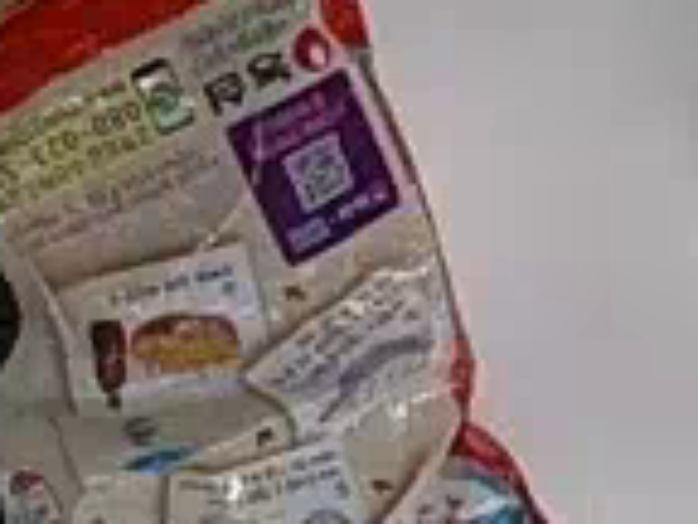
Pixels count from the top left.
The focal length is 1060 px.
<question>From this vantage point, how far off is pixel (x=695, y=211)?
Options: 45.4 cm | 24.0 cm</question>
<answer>45.4 cm</answer>
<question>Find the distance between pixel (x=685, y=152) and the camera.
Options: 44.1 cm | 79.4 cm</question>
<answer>44.1 cm</answer>
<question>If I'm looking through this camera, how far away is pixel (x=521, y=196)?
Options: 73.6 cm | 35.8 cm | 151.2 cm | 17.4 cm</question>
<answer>35.8 cm</answer>
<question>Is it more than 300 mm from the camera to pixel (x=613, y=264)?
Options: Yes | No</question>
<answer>Yes</answer>
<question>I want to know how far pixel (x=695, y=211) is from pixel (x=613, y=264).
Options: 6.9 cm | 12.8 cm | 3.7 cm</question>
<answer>6.9 cm</answer>
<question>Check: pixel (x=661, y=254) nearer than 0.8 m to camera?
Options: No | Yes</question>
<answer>Yes</answer>
